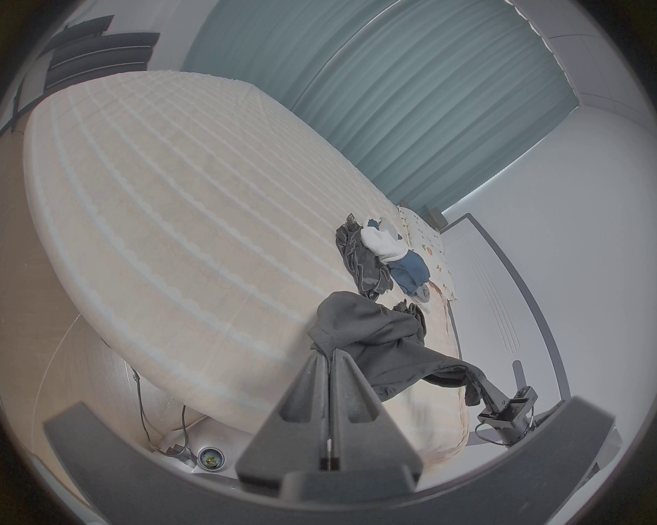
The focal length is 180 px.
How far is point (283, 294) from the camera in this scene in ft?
1.014

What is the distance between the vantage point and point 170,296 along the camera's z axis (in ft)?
0.608

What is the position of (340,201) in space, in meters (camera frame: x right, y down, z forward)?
(0.050, -0.240, 0.676)

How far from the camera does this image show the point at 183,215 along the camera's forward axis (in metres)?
0.247

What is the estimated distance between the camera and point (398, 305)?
525mm

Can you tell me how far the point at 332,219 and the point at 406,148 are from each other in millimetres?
1303

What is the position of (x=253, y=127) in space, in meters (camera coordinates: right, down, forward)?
(-0.289, -0.523, 0.555)

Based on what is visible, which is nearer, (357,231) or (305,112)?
(357,231)

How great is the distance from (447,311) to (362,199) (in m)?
0.769

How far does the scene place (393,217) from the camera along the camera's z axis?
1.057 meters

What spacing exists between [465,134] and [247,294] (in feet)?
6.204

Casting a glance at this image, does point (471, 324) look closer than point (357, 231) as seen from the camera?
No

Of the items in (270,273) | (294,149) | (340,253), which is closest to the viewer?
(270,273)

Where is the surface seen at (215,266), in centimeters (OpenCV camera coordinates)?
(-17.6, 0.6, 25.1)

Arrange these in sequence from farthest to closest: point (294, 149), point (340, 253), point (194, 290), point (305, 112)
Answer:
point (305, 112)
point (294, 149)
point (340, 253)
point (194, 290)

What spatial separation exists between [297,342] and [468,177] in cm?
193.7

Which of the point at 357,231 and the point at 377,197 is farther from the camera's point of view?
the point at 377,197

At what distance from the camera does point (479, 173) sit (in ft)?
4.034

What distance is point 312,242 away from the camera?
436 mm

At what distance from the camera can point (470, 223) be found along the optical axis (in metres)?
1.123

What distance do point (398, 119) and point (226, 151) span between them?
144.1 centimetres

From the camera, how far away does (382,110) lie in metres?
1.136

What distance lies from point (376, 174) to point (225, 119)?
1.359m
